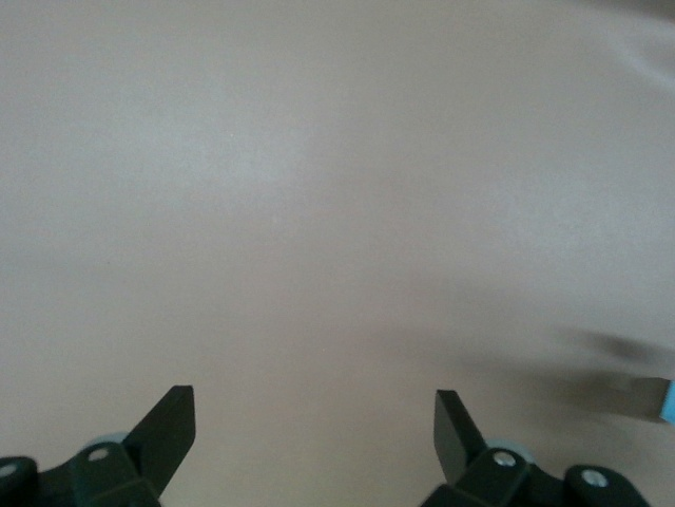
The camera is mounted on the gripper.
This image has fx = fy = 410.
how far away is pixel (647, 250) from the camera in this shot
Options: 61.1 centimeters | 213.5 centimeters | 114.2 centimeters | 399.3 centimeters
61.1 centimeters

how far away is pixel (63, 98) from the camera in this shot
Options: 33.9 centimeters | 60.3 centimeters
60.3 centimeters

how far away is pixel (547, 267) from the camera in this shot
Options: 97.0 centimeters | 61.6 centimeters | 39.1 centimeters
61.6 centimeters

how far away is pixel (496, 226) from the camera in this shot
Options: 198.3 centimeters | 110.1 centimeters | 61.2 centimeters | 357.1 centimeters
61.2 centimeters

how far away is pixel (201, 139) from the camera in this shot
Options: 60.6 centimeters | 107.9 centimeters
60.6 centimeters

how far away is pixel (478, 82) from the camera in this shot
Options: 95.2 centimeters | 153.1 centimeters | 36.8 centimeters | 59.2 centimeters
59.2 centimeters

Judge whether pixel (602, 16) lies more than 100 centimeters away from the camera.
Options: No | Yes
No

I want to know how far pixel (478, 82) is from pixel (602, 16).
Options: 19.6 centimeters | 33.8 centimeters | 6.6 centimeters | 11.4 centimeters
19.6 centimeters

